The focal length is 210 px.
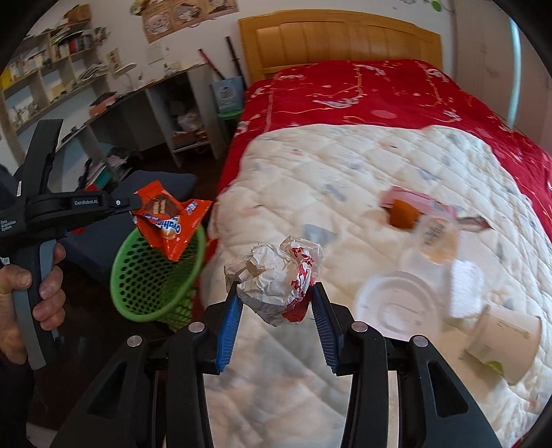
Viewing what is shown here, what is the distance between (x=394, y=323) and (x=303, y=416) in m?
0.12

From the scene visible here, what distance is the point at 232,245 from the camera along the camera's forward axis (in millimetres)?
273

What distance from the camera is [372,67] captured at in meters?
1.00

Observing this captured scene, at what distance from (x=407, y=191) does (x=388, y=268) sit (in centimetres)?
14.5

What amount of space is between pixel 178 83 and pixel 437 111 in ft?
6.28

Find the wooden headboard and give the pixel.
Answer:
[338,38]

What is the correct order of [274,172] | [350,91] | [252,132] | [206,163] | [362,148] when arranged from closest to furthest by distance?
[274,172], [362,148], [252,132], [350,91], [206,163]

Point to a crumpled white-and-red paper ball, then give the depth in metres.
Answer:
[276, 276], 0.109 metres

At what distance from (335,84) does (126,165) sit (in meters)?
2.09

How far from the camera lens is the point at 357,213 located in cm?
28.1

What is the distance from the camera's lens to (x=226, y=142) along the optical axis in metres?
1.66

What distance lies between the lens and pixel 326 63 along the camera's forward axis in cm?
106.6

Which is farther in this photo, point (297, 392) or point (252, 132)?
point (252, 132)

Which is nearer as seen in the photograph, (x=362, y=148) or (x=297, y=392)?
(x=297, y=392)

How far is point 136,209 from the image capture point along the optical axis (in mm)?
198

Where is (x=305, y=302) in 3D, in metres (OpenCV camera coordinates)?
(0.016, 0.036, 0.110)

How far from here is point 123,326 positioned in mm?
767

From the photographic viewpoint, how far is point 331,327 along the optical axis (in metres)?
0.08

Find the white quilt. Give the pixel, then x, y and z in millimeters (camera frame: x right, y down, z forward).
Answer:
(327, 165), at (95, -124, 362)

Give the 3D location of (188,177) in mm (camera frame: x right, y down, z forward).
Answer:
(-270, -177, 606)
